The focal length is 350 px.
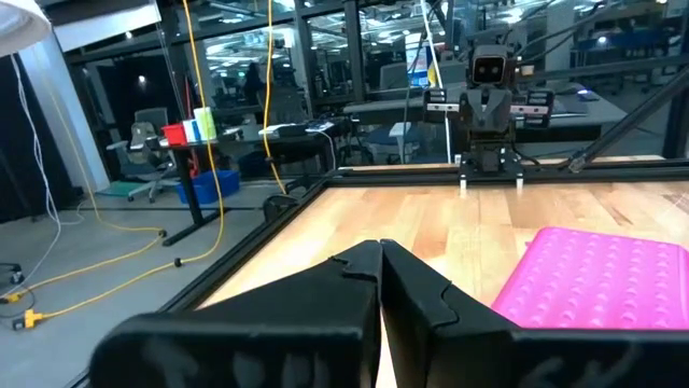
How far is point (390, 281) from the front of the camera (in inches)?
3.42

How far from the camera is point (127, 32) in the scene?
13.610 ft

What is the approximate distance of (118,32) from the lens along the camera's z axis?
13.591ft

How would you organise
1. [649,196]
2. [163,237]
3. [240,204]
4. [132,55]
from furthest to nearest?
[132,55] > [240,204] > [163,237] > [649,196]

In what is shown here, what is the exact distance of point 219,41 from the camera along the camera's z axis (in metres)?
3.98

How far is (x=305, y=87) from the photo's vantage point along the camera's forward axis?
3794mm

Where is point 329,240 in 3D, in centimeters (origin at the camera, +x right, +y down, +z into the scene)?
(-2.9, 7.1, 57.2)

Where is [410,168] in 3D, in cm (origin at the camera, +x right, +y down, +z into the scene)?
(15.9, -7.3, 87.6)

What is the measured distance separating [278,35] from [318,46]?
475mm

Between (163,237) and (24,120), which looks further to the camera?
(24,120)

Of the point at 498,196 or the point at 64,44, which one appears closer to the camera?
the point at 498,196

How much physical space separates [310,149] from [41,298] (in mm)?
2101

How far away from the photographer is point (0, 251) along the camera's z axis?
326.9 centimetres

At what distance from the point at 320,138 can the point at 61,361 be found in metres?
1.80

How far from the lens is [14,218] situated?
13.117 ft

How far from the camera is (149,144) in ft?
8.81

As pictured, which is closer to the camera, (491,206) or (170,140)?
(491,206)

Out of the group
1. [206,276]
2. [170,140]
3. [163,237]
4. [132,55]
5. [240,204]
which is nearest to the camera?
[206,276]

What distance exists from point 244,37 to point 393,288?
4423 mm

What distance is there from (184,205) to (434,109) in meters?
3.95

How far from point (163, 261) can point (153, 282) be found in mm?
320

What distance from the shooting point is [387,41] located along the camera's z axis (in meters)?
2.96

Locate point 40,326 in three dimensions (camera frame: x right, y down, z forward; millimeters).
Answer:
(-1823, 761, 2048)
